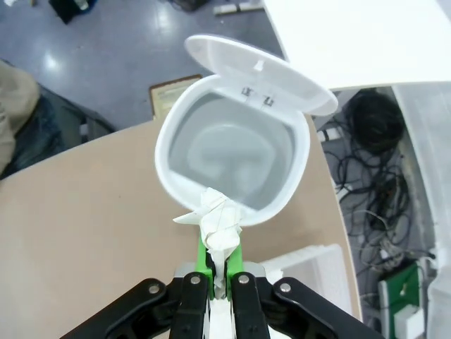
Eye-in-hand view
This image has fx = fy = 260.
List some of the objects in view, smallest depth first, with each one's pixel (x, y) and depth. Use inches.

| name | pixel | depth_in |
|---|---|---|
| clear plastic container | [322, 269] | 12.5 |
| white trash bin | [240, 131] | 12.8 |
| black cable bundle | [376, 123] | 46.3 |
| black cable bundle | [390, 200] | 47.6 |
| white power strip | [333, 133] | 49.4 |

